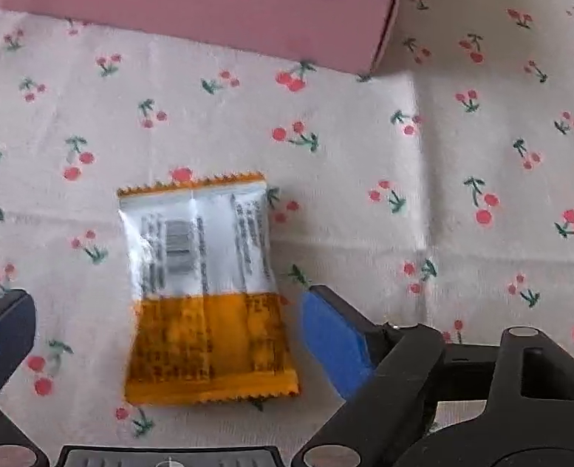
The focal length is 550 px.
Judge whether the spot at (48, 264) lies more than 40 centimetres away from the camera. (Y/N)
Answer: N
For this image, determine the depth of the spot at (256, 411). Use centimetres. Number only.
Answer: 15.9
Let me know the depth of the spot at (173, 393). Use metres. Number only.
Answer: 0.148
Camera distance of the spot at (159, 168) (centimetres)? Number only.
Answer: 19.0
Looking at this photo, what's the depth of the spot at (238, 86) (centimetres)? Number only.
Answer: 20.9
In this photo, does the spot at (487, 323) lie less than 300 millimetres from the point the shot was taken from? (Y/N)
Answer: Y
